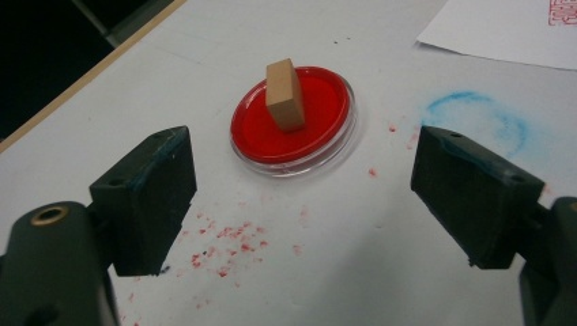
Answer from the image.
depth of pixel column 57, row 27 (inches): 53
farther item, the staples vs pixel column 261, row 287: Not in view.
dish (x, y): column 344, row 139
